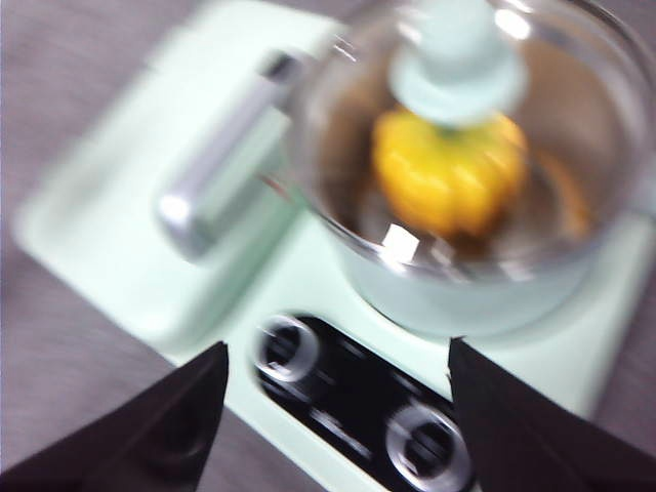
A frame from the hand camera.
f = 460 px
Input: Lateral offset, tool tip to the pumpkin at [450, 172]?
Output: Roughly 5.8 cm to the right.
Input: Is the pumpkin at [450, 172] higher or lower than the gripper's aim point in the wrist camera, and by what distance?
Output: 2.1 cm up relative to the gripper axis.
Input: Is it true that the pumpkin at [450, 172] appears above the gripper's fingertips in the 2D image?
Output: Yes.
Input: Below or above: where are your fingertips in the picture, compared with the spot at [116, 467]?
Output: In the picture, the fingertips are above the spot at [116, 467].
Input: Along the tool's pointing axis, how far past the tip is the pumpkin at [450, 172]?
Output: The pumpkin at [450, 172]: 13.0 cm.
